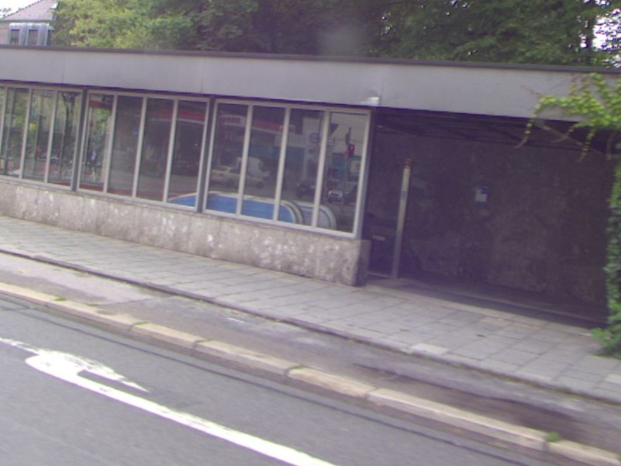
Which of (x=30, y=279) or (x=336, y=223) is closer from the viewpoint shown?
(x=30, y=279)

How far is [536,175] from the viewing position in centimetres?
1409

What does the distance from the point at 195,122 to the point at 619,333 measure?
11.2 meters

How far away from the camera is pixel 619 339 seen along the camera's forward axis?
8897 mm

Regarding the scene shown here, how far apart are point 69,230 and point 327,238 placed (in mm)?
5018

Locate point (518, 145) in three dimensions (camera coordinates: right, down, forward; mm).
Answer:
(3617, -1474, 14260)

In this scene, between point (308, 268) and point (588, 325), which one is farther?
point (308, 268)

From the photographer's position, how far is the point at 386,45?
17.5m

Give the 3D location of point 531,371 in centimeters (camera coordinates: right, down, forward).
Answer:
(207, 125, 777)

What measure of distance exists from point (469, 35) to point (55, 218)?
8.60 m

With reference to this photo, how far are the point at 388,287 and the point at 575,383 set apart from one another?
4338 mm

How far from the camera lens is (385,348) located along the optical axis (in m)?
8.22

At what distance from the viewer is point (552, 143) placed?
549 inches

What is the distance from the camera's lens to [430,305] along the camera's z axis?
1059cm

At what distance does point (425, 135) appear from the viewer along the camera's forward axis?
15.1 meters

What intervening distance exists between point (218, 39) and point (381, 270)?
526 centimetres

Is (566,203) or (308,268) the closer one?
(308,268)

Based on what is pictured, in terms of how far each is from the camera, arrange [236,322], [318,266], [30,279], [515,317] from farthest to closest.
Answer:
[318,266], [515,317], [30,279], [236,322]

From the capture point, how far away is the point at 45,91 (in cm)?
1693

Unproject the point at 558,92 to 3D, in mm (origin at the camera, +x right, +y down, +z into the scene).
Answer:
(2871, -1568, 9452)

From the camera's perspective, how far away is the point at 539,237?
1408 cm

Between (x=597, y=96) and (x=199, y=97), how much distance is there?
6.30m

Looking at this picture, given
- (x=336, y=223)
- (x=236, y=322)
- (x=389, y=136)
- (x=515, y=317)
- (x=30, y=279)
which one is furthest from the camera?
(x=389, y=136)
